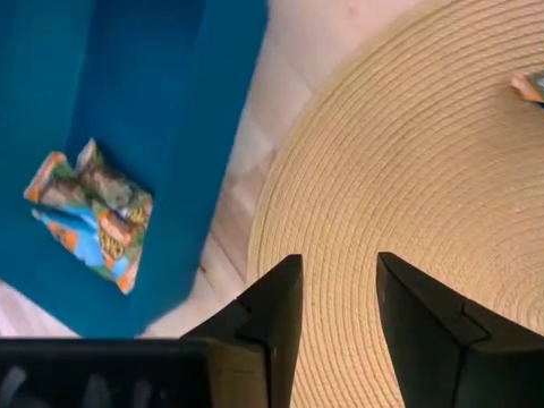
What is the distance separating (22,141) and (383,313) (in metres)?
0.328

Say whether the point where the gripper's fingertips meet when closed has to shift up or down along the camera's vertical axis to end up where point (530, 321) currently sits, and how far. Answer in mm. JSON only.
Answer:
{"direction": "down", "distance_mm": 42}

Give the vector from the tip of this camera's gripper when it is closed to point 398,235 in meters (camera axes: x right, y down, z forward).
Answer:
(0.053, -0.002, 0.102)

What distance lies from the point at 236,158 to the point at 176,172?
58mm

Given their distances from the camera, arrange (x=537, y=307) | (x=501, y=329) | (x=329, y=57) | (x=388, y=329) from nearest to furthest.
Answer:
(x=501, y=329) < (x=388, y=329) < (x=537, y=307) < (x=329, y=57)

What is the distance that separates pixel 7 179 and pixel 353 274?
11.27 inches

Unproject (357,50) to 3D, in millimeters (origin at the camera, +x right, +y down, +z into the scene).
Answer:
(53, -95, 222)

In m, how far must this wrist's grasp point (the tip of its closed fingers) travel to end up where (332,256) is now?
0.124

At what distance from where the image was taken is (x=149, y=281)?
0.761ft

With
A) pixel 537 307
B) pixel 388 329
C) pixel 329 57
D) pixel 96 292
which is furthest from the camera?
pixel 96 292

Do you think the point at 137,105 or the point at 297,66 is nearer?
the point at 297,66

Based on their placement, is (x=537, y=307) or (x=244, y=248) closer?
(x=537, y=307)

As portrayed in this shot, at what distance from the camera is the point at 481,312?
6.5 centimetres

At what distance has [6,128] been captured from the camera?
30.4 cm

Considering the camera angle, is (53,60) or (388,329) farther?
(53,60)

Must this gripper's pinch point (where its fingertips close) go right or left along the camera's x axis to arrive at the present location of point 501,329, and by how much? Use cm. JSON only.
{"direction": "right", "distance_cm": 1.8}

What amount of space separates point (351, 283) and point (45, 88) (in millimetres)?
285

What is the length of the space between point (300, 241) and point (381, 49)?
12.9cm

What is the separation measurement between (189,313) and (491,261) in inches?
8.40

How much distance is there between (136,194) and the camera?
0.910 ft

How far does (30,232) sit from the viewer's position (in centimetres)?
33.1

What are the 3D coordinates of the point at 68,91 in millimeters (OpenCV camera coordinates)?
(-170, -95, 327)

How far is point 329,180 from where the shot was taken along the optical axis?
230mm

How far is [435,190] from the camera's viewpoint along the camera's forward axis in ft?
0.655

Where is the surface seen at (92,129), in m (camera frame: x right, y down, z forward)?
(-0.151, -0.063, 0.326)

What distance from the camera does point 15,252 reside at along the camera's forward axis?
1.021 ft

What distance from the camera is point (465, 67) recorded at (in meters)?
0.192
